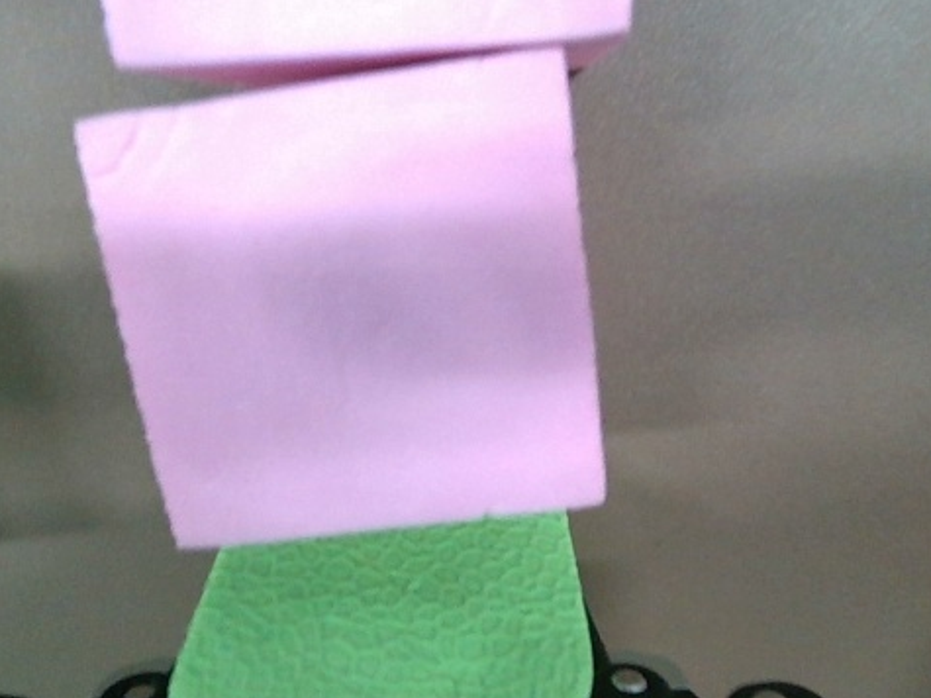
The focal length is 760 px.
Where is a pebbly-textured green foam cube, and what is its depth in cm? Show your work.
Position in the image: (383, 659)
Edges: (170, 692), (589, 646)
Size in the image = √((589 - 170)² + (692 - 646)²) = 422 px
True size ≈ 5.7 cm
Distance from the camera = focal length × true size / size in the image = 760 × 5.7 / 422 = 10.3 cm
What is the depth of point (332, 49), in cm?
8.6
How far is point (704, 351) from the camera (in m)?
0.156
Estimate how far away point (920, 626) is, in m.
0.167
